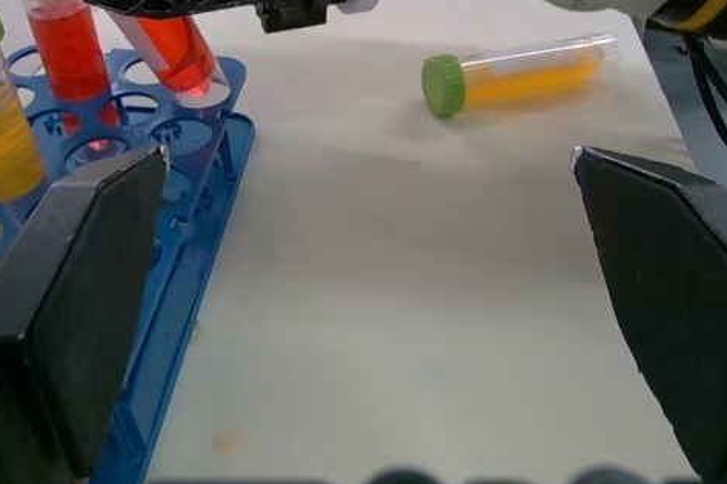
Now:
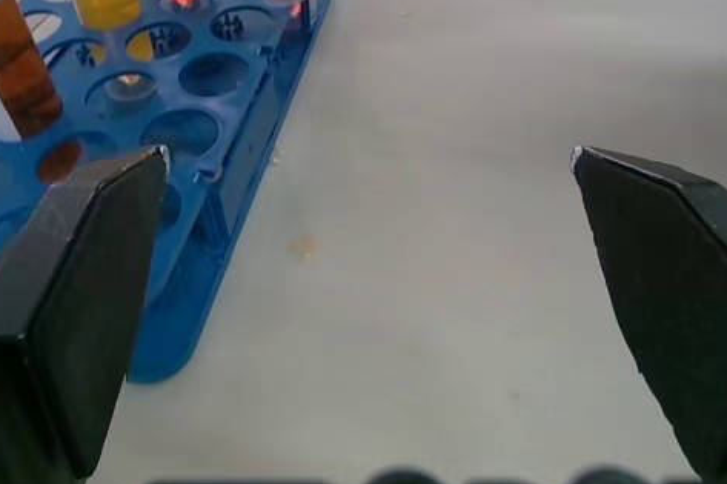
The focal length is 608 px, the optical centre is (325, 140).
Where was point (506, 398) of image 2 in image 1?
out of view
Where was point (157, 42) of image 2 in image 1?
hidden
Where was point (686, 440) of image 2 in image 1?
on the gripper
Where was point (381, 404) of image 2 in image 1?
out of view
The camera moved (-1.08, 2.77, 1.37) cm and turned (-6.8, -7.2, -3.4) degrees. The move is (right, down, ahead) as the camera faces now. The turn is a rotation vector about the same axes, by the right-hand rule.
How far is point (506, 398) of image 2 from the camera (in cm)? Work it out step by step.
Match in image 1: out of view, so can't triangulate
Depth ~ 18.5 cm
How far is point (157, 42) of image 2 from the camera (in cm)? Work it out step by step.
Match in image 1: hidden, so can't triangulate
Depth ~ 26.2 cm
